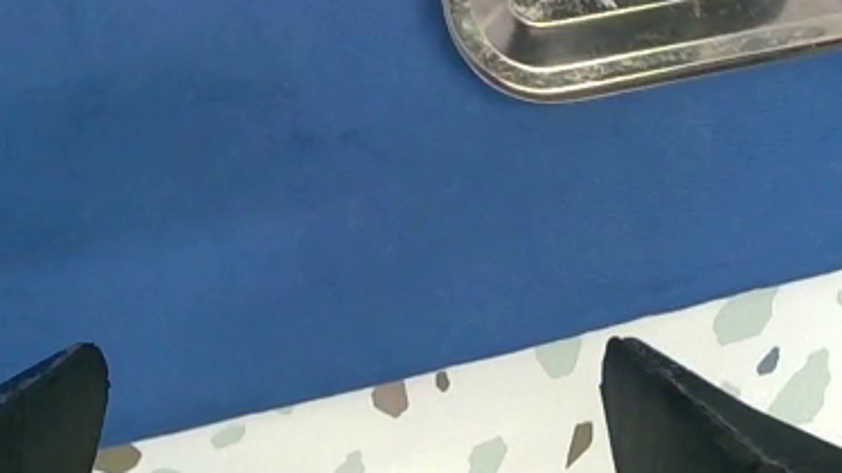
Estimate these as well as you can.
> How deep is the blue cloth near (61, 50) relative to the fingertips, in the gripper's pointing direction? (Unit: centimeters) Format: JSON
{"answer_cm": 11.6}
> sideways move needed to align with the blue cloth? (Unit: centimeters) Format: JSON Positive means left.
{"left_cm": 8.7}
